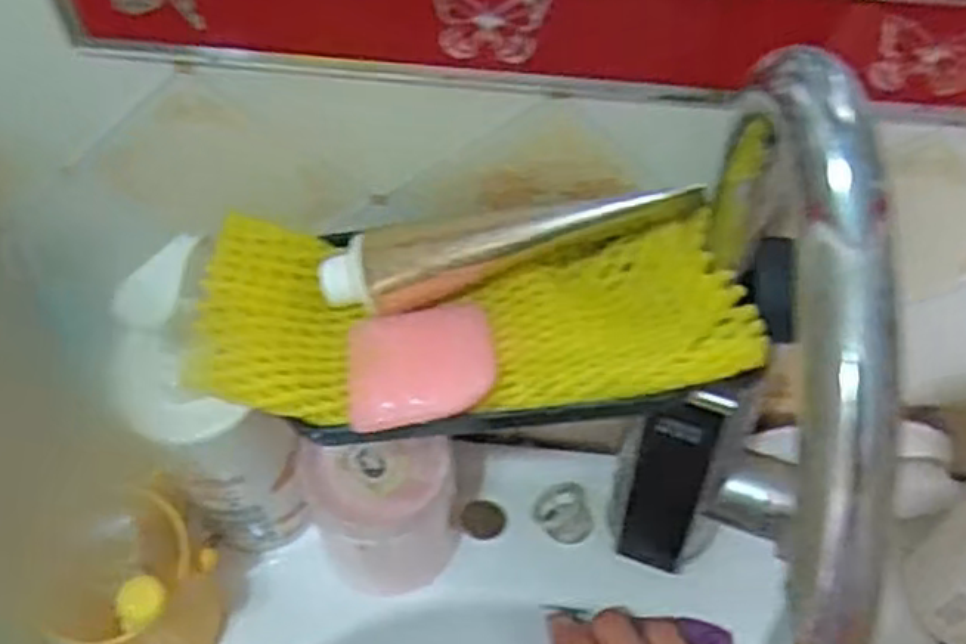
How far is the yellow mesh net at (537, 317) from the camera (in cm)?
40.6
